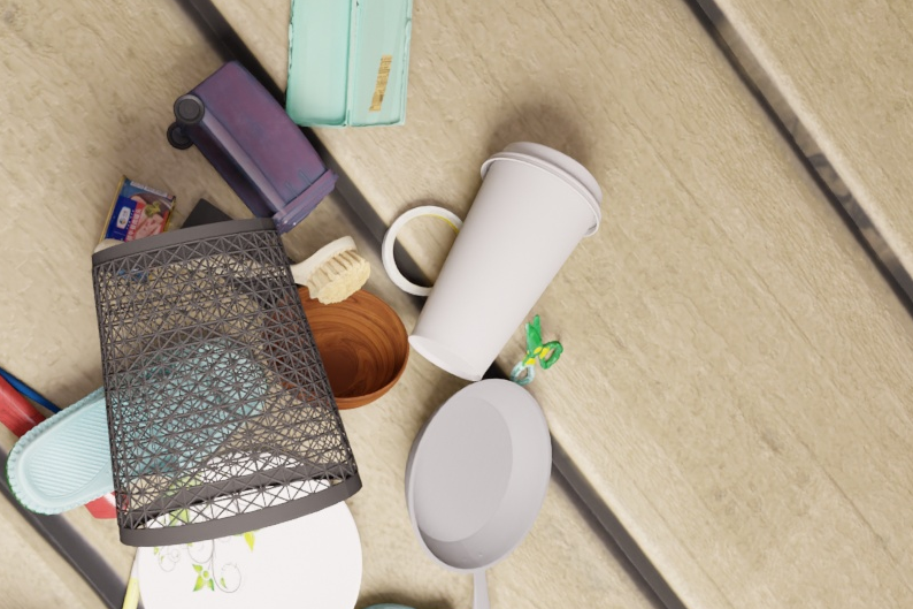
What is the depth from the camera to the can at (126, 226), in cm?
105.6
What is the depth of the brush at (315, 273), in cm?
103.4
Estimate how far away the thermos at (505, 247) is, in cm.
104.9
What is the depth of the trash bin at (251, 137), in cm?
104.7
